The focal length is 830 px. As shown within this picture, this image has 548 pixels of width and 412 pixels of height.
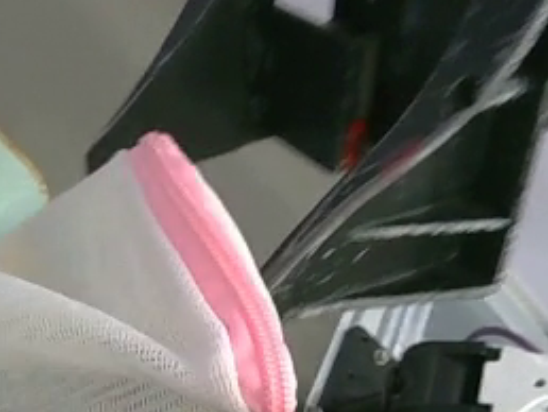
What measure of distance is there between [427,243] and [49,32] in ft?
1.40

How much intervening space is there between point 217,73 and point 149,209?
148 millimetres

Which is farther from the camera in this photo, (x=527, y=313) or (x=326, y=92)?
(x=527, y=313)

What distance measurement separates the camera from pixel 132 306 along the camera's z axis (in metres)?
0.15

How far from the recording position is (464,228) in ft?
0.78

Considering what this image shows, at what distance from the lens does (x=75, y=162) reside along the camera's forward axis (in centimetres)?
57.1

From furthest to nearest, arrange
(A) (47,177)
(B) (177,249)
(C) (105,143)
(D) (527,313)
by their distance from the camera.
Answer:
(D) (527,313) → (A) (47,177) → (C) (105,143) → (B) (177,249)

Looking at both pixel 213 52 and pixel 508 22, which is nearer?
pixel 508 22

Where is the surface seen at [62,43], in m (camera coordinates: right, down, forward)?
(-0.148, -0.112, 0.601)

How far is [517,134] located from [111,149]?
0.431 ft

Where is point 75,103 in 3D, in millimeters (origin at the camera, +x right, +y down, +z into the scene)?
(-138, -70, 590)

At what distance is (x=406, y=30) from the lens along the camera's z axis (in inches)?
10.41

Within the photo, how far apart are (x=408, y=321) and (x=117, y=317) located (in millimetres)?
626

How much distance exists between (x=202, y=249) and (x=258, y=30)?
0.562ft

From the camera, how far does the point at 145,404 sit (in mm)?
143

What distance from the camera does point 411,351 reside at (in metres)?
0.58

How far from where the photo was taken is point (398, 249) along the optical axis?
0.24 m

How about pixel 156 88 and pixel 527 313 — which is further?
pixel 527 313

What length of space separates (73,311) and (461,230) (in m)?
0.13

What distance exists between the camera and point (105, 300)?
0.525 feet

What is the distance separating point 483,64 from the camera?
213 mm

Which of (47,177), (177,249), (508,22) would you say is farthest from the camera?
(47,177)

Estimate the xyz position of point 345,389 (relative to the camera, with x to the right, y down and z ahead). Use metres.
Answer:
(0.057, 0.148, 0.657)
